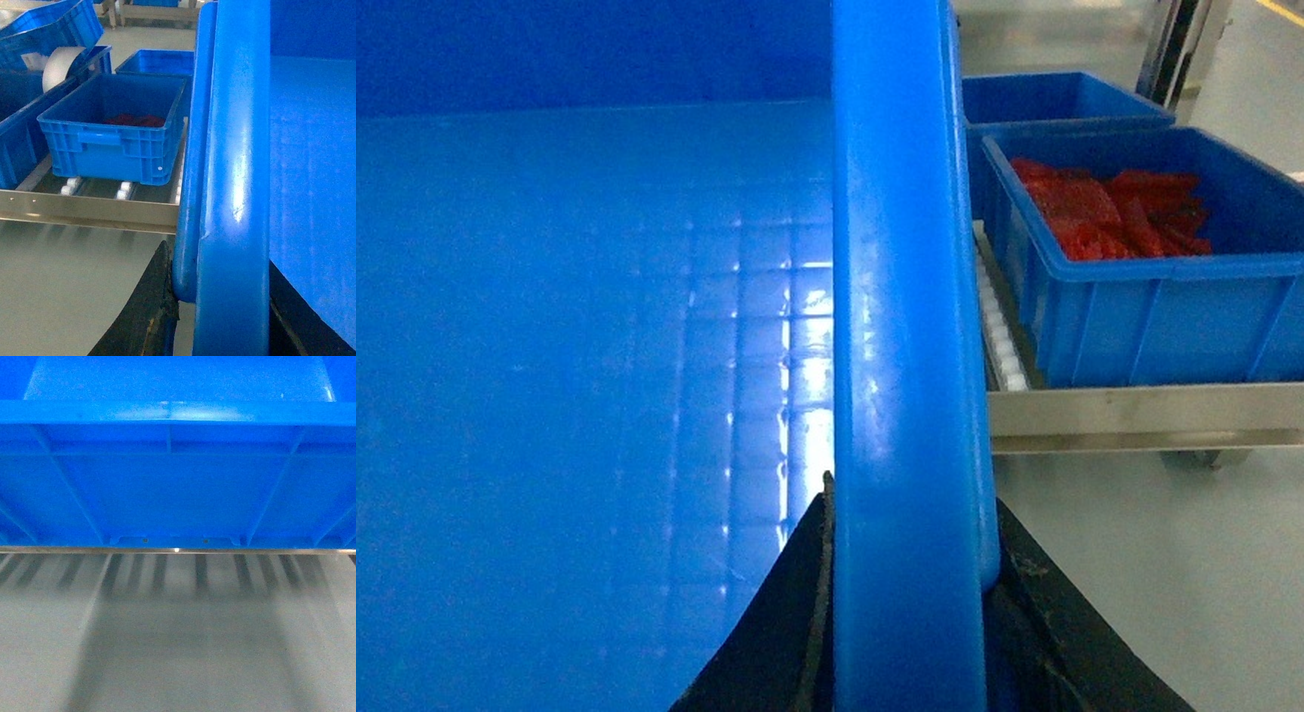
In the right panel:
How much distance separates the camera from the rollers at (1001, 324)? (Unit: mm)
817 millimetres.

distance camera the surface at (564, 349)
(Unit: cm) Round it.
25 centimetres.

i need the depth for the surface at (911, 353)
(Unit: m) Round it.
0.07 metres.

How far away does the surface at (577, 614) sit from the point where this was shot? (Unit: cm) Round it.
21 centimetres.

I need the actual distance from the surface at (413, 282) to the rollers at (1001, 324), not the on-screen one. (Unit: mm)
692 millimetres.

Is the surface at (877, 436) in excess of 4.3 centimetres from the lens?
Yes.

